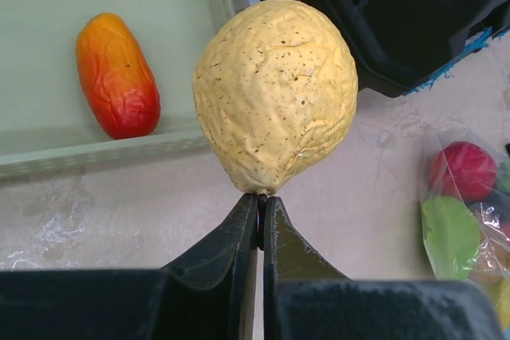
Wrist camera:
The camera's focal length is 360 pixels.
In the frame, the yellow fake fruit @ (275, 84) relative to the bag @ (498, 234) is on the left.
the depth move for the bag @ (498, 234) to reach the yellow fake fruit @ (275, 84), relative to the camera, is closer
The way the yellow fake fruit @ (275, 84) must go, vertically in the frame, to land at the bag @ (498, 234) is down.
